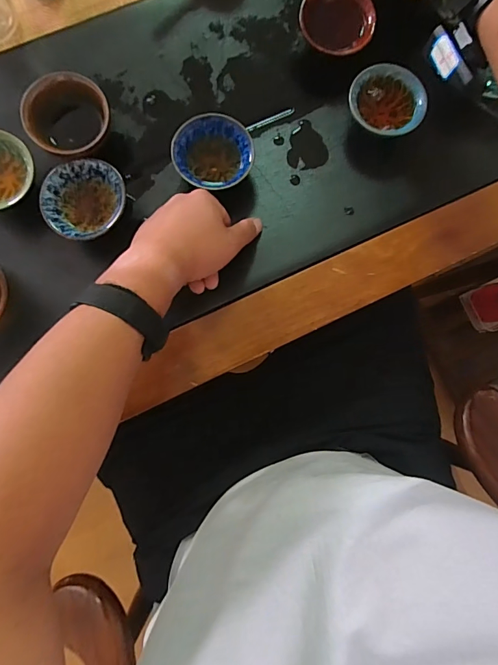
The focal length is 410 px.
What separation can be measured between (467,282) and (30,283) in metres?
1.041

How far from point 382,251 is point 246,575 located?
339mm

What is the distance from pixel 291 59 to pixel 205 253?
0.287 metres

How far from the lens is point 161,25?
0.465m

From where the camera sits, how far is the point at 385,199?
0.469 meters

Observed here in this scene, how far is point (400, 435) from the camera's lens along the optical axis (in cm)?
53.6

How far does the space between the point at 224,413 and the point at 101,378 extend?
0.347 meters

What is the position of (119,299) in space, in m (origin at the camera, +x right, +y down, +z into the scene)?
(-0.101, -0.027, 0.324)

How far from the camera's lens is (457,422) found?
0.525 metres

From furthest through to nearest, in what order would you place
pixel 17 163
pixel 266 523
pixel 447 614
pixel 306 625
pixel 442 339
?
pixel 442 339
pixel 17 163
pixel 266 523
pixel 306 625
pixel 447 614

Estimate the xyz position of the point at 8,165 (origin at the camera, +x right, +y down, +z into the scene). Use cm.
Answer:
(-25.8, -18.1, 44.1)

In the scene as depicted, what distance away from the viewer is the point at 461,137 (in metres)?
0.467

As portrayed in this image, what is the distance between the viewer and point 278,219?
458 millimetres

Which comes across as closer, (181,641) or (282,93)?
(181,641)

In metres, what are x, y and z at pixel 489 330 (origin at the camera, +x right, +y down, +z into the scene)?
(0.663, -0.006, 1.084)

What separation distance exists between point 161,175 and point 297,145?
162 mm

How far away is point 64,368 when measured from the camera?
0.286 m

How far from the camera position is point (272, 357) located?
63.9cm

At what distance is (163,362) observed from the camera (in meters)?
0.440

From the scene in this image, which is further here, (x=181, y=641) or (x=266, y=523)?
(x=266, y=523)

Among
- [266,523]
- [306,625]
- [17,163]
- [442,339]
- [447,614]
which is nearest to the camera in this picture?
[447,614]

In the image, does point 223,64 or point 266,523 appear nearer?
point 266,523

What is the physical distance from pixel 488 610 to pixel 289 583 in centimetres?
12.4
